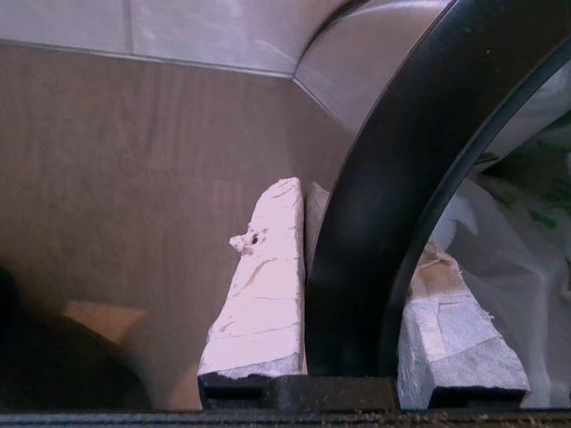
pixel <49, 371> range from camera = 567 mm.
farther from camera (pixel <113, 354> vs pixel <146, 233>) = Pixel <113, 354>.
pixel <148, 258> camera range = 557 mm.
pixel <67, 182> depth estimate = 522 mm.
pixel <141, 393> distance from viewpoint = 600 mm.
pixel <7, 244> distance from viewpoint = 573 mm.
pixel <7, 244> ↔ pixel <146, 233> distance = 212 mm.
